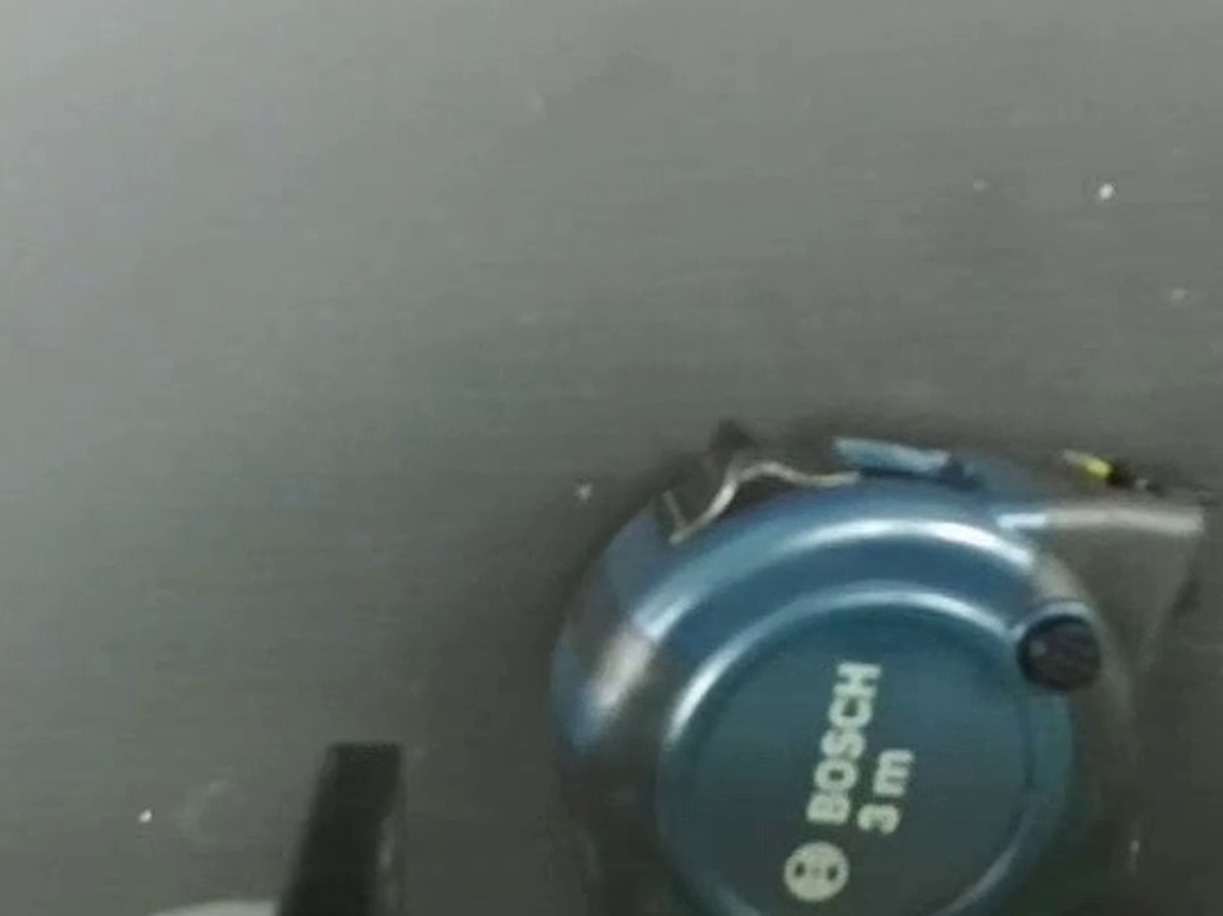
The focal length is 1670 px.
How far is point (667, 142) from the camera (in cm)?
18.0
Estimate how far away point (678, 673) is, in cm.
16.6
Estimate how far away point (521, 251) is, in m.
0.184
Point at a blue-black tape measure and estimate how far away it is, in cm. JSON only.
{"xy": [864, 617], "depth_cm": 16.4}
